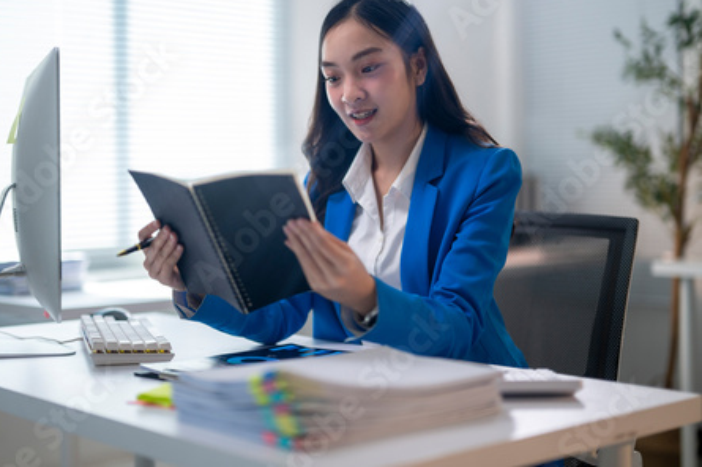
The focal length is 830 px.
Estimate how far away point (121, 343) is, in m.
1.340
